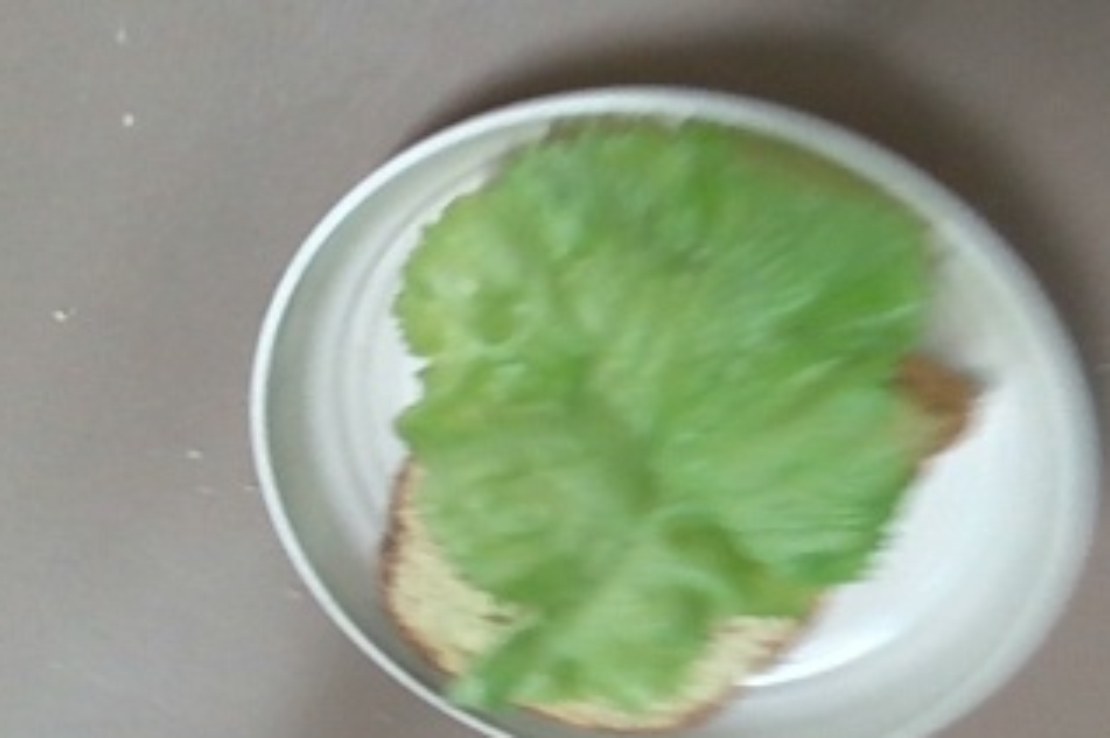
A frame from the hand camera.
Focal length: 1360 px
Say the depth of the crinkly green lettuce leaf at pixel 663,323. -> Estimated at 29.9 cm.
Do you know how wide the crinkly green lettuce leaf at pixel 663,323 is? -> I'd put it at 11.7 cm.
